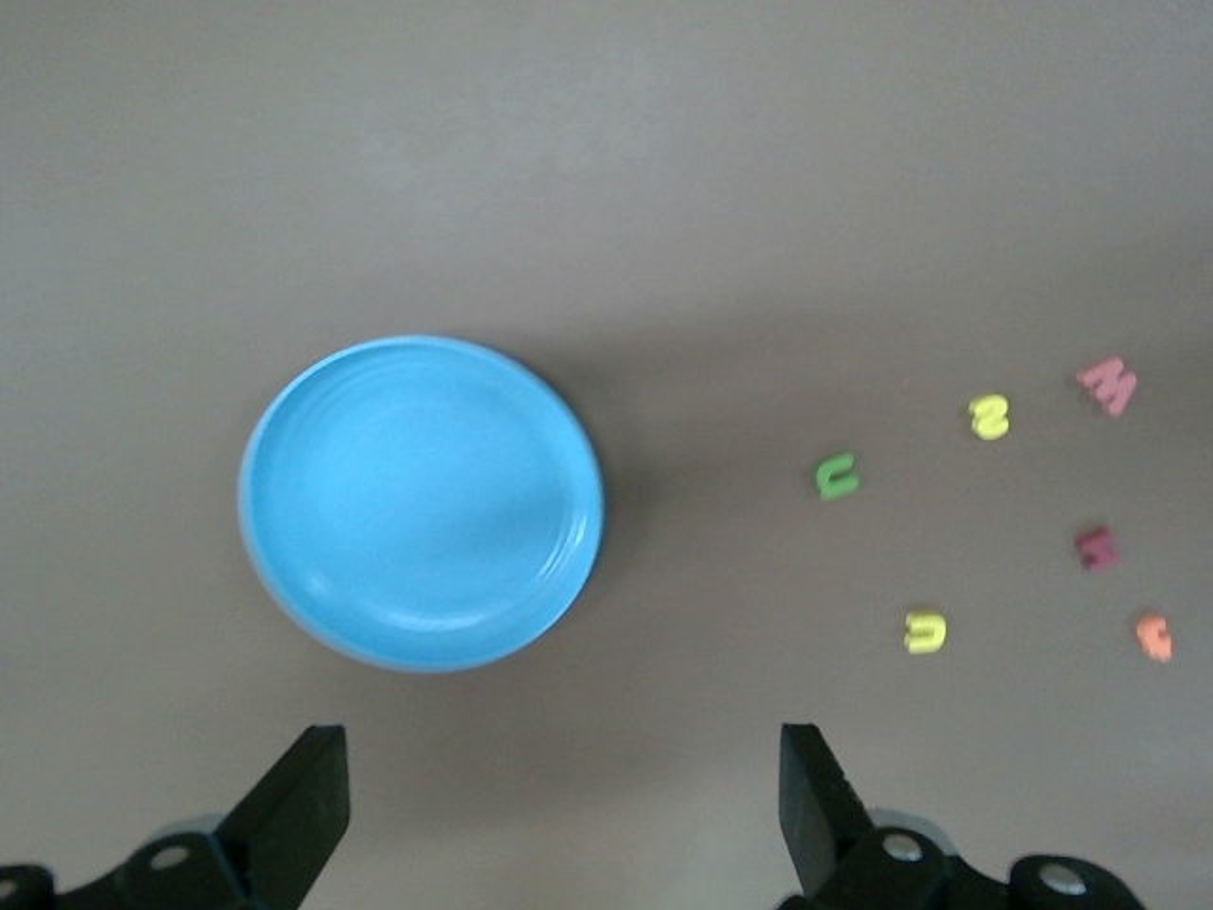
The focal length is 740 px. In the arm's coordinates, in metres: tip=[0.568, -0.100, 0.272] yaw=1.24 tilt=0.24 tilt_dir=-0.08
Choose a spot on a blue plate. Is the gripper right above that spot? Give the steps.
Blue plate: pixel (423, 482)
Where the gripper would land: (563, 431)
Error right in the picture ≈ -0.082 m
Error up in the picture ≈ -0.031 m
Picture right, in the arm's axes = (cos(yaw), sin(yaw)) = (cos(1.24), sin(1.24)) = (0.325, 0.946)
Picture up, in the arm's axes = (-sin(yaw), cos(yaw)) = (-0.946, 0.325)
Move = error right × picture right + error up × picture up = -0.082 × (0.325, 0.946) + (-0.031) × (-0.946, 0.325) = (0.003, -0.088) m
Target = tip + move = (0.568, -0.100) + (0.003, -0.088) = (0.571, -0.188) m
Distance to move = √(0.003² + (-0.088)²) = 0.088 m
Lined up (within 0.02 m)? 0.088 ≥ 0.02, so no
